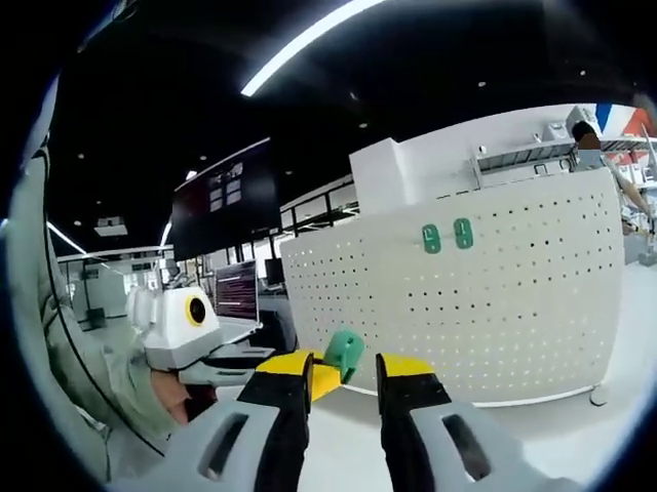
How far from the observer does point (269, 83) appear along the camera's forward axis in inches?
64.29

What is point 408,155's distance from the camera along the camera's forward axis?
2715 millimetres

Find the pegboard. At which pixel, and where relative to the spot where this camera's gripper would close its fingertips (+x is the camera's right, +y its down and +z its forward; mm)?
(493, 308), offset (214, 27, 126)

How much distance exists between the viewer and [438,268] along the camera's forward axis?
0.30 meters

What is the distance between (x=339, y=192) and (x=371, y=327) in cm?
384.2

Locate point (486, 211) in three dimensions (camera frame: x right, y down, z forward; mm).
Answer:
(205, -56, 252)

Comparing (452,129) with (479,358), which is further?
(452,129)

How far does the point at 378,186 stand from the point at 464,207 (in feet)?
8.83

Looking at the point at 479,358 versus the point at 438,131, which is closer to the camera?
the point at 479,358

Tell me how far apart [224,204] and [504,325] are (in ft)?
2.83

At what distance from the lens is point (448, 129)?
2.29 metres

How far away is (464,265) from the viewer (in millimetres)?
280

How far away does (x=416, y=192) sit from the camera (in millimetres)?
2698

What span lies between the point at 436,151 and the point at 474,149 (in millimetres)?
528

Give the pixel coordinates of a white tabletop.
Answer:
[575,431]

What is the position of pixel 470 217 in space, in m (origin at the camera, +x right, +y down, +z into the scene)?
(0.187, -0.049, 0.268)

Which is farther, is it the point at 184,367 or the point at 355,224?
the point at 355,224

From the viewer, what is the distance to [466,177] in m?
2.24

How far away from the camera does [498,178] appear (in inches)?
79.07
